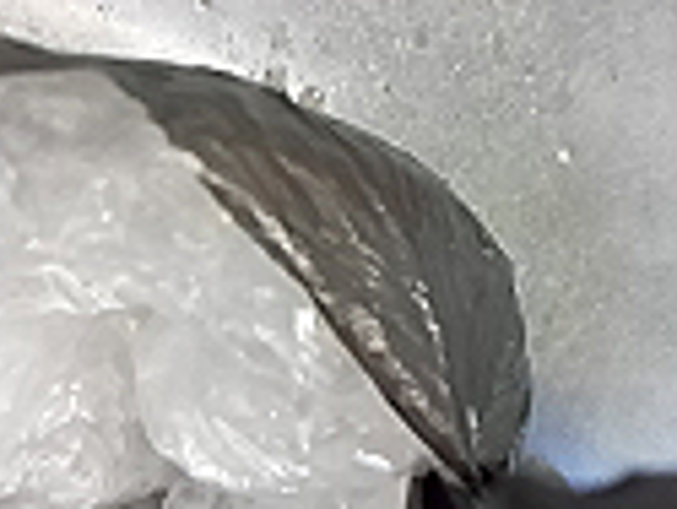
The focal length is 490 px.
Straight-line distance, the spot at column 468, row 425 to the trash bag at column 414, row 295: 4 centimeters.
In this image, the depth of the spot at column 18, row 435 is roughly 19 centimeters.
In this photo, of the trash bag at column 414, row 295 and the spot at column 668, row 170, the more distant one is the spot at column 668, row 170.
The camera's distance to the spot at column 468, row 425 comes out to 13 centimeters.
